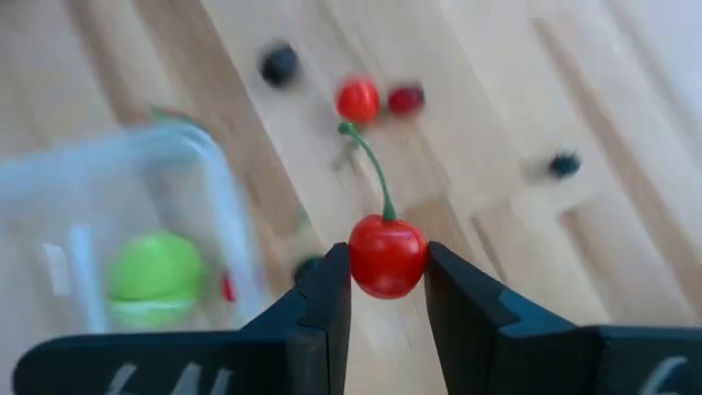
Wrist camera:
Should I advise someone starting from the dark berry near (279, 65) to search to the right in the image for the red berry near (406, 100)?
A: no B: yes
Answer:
B
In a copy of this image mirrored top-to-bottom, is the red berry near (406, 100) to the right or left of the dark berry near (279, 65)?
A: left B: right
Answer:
B
